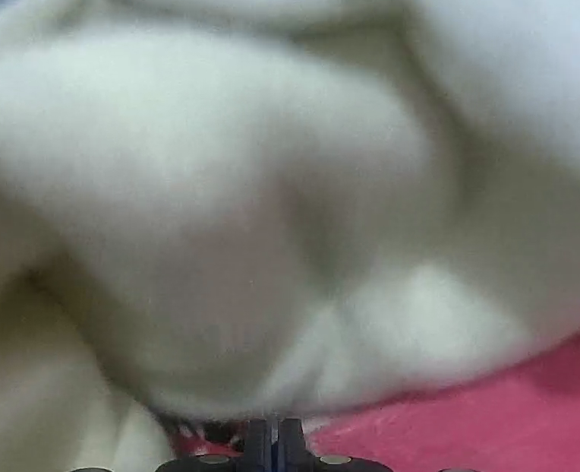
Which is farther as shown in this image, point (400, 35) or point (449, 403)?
point (449, 403)

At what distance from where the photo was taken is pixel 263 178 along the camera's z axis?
0.10m

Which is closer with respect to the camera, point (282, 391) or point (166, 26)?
point (166, 26)

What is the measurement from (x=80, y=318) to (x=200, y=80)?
0.202 ft

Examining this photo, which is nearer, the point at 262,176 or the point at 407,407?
the point at 262,176

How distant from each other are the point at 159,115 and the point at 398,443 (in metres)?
0.10

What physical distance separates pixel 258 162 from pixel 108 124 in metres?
0.03

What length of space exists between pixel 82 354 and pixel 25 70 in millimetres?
66

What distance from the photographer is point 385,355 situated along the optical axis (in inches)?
5.25

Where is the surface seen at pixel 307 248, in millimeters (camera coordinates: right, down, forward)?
(4, 3, 121)

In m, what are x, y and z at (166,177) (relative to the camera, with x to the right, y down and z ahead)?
(-0.022, -0.011, 0.098)

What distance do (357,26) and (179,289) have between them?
6.3 cm

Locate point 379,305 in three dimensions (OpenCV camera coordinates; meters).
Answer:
(0.021, 0.016, 0.130)

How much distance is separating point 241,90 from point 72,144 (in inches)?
1.24

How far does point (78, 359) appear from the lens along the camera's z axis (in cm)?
12.2

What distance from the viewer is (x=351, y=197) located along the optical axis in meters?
0.11

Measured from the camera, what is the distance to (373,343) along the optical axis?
133 mm

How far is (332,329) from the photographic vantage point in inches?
5.31

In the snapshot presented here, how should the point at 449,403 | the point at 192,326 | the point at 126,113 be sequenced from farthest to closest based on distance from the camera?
1. the point at 449,403
2. the point at 192,326
3. the point at 126,113

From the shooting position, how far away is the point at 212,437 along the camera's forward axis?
6.24 inches

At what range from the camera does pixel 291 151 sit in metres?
0.10

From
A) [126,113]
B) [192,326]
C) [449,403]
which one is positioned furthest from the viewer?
[449,403]

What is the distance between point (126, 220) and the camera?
9.9 centimetres
